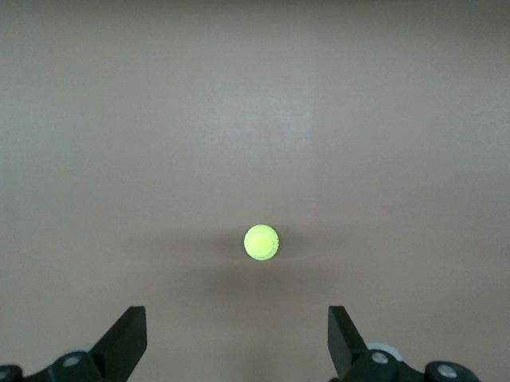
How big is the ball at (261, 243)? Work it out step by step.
Actual size: about 6.5 cm
Opposite edges: (261, 224), (261, 260)
Size in the image = 260 - 224 = 36 px
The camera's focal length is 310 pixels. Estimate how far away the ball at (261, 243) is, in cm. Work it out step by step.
Depth = focal length * actual size / size in the image = 310 * 6.5 / 36 = 56.0 cm
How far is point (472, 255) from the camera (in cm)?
60.4
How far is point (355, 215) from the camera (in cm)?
60.1
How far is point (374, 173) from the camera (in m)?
0.59
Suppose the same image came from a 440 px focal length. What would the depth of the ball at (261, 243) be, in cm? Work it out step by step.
Depth = focal length * actual size / size in the image = 440 * 6.5 / 36 = 79.4 cm
